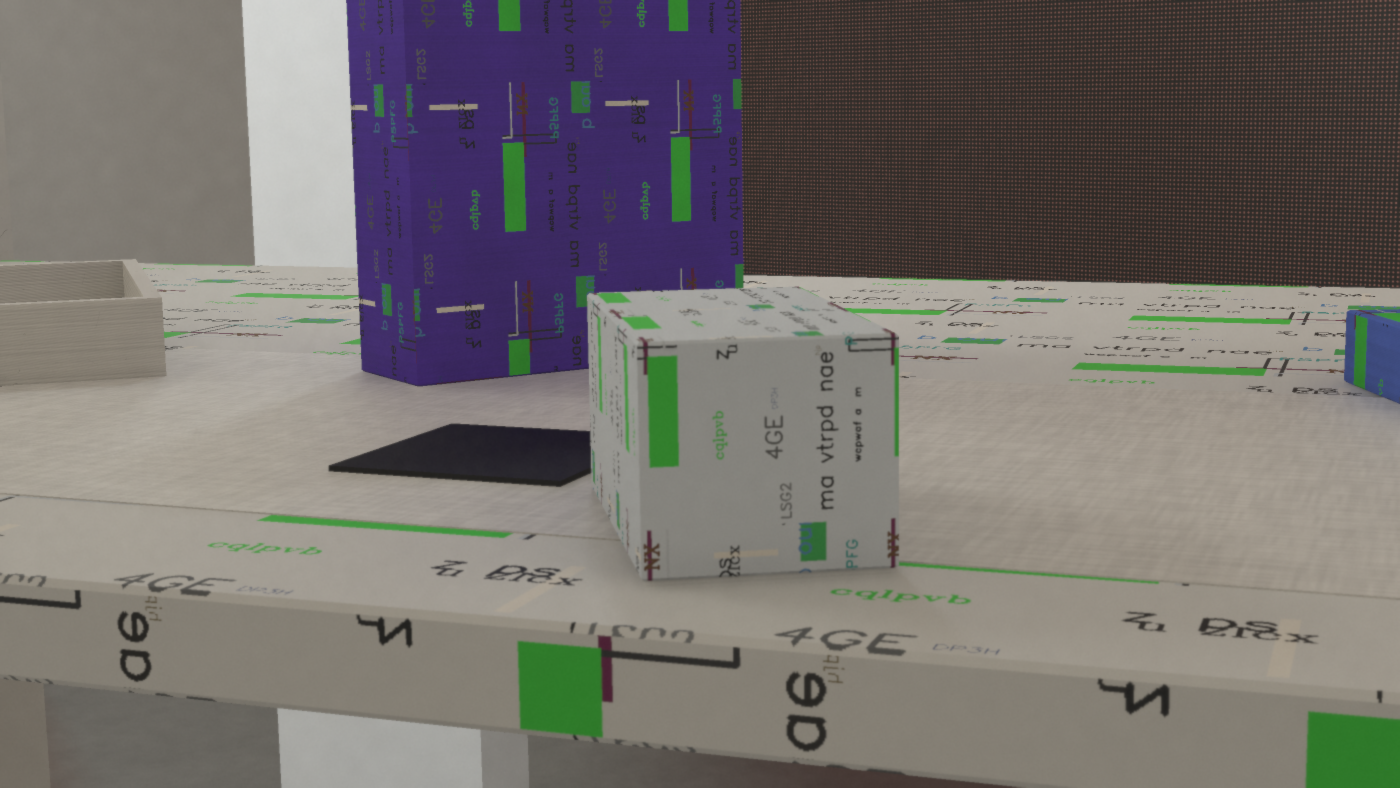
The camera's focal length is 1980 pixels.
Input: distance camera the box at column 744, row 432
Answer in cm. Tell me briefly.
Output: Somewhere near 51.0cm.
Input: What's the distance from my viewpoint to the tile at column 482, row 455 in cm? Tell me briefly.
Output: Depth: 67.9cm.
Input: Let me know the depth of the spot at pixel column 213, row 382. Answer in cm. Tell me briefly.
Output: 87.0cm.
